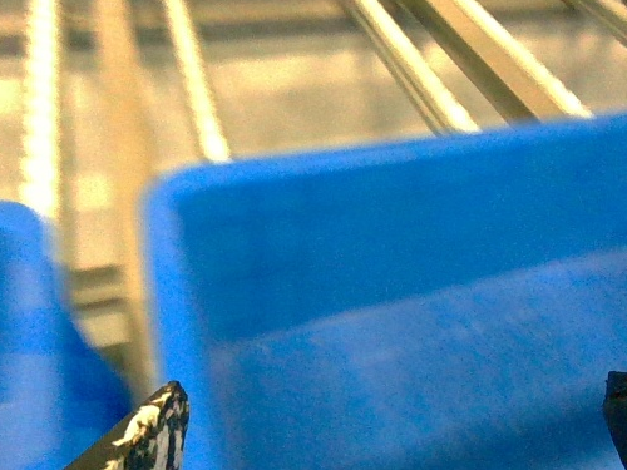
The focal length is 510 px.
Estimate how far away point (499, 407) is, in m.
0.371
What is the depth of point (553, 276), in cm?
44.6
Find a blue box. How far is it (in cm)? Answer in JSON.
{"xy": [396, 321], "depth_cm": 39.6}
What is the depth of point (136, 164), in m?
0.483
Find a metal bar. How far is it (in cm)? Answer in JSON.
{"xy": [443, 113], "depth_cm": 63.2}
